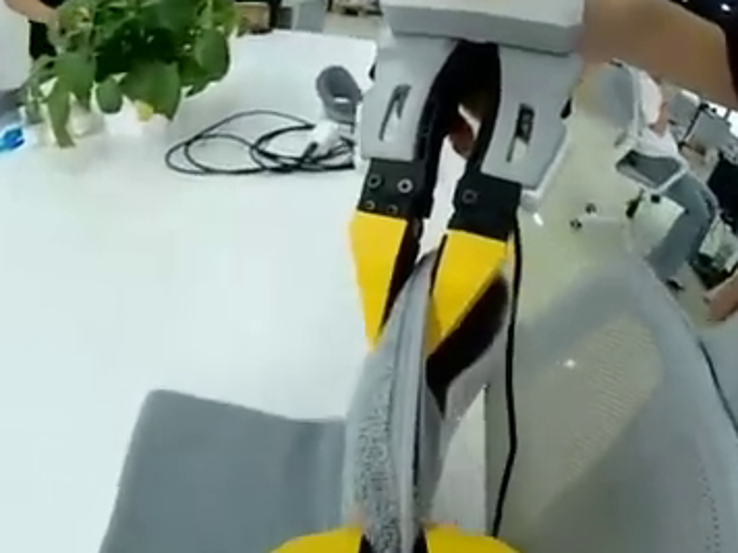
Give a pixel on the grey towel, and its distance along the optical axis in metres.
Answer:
(210, 496), 0.266 metres

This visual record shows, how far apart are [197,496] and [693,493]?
0.338 metres

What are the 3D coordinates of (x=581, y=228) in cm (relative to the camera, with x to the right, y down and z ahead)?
(123.5, -30.6, 236.0)

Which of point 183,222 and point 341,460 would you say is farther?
point 183,222

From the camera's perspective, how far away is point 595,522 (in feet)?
0.795

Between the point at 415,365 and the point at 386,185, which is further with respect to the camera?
the point at 386,185

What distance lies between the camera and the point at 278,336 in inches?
15.25

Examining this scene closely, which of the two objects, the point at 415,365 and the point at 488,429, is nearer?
the point at 415,365

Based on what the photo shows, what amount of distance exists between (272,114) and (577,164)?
10.051ft

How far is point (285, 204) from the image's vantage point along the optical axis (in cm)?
55.3

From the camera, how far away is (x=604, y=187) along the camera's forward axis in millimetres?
2925

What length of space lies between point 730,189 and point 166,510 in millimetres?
4449

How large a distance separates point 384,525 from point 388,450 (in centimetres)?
2.0

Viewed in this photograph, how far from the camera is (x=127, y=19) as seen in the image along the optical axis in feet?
1.559

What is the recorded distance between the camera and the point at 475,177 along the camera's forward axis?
152mm

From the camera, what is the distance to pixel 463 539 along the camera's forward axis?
0.087m

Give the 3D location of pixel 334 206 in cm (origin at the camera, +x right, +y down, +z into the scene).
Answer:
(-4.5, -9.1, 56.4)

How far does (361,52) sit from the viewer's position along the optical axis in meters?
1.353
